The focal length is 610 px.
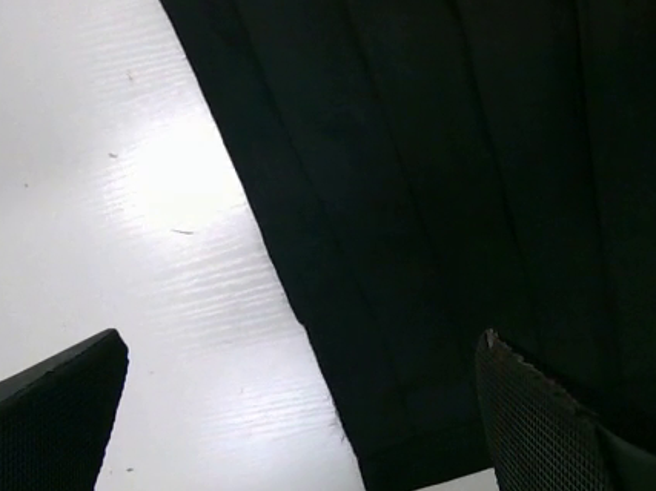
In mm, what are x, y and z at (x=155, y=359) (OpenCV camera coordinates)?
(-103, 69, 357)

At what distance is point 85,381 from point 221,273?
0.743 ft

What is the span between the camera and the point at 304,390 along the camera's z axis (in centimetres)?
35.6

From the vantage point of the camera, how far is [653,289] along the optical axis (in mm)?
328

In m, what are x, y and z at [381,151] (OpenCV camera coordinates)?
(0.028, -0.050, 0.323)

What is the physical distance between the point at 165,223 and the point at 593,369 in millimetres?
256

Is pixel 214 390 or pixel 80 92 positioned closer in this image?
pixel 80 92

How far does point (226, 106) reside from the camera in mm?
325

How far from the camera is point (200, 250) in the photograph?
1.129 ft

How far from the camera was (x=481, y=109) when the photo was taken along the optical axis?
12.39 inches

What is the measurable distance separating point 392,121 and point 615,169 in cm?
12.0

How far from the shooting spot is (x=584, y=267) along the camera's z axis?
32.8 cm

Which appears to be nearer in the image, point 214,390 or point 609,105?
point 609,105

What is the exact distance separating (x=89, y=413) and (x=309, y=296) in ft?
0.732

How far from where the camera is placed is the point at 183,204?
0.340 m

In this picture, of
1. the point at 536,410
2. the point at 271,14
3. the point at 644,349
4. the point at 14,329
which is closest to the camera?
the point at 536,410

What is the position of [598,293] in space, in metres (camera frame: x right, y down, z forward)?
(0.148, 0.027, 0.330)

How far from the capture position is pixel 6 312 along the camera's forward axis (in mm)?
358

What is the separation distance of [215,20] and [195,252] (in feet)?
0.410

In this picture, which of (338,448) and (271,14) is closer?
(271,14)

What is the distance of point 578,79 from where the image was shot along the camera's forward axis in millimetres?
310

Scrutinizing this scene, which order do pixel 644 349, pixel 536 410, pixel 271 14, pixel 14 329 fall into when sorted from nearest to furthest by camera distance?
pixel 536 410
pixel 271 14
pixel 644 349
pixel 14 329

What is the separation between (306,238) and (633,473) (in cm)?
27.1
